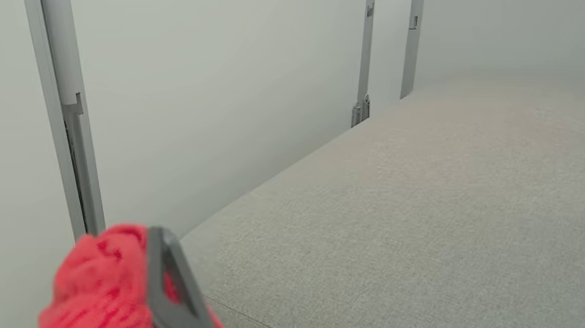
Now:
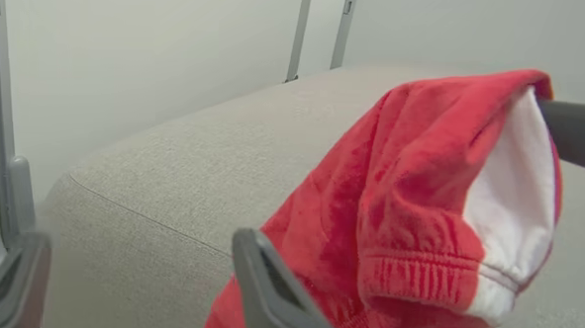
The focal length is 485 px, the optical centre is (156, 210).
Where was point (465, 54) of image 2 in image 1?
[549, 59]
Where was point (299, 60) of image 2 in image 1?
[368, 85]
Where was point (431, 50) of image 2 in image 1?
[510, 59]
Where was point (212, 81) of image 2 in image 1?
[281, 122]
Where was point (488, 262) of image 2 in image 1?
moved
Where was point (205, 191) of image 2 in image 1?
[301, 286]
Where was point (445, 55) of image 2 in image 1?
[527, 62]
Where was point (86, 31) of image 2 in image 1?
[159, 108]
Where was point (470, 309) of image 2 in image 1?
moved
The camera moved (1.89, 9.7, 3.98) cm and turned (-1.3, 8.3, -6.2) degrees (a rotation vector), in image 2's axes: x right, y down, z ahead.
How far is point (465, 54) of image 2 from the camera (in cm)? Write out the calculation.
Match in image 1: (549, 59)
Lens distortion: too large to triangulate
Estimated depth ≈ 117.6 cm
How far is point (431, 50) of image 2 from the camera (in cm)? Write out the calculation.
Match in image 1: (510, 59)
Lens distortion: too large to triangulate
Estimated depth ≈ 122.3 cm
